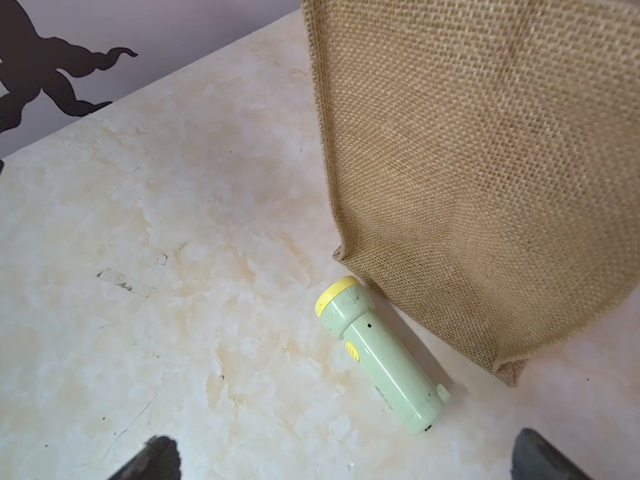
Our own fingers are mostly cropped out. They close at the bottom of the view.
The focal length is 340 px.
Does the bag at (x=529, y=151) appear on the left or right relative to the tool tip? Answer in a sentence.
I'm going with right.

Does the green flashlight at (x=379, y=355) appear on the left or right relative to the tool tip? Answer in a sentence.
I'm going with right.

Forward gap along the gripper's axis between gripper tips and the green flashlight at (x=379, y=355)? Tell me briefly.
About 5.5 in along the axis.

How much do I need to move up or down, in my own frame, to center the gripper on the bag at (x=529, y=151)? Answer in a sentence.
Move 2.5 in up.

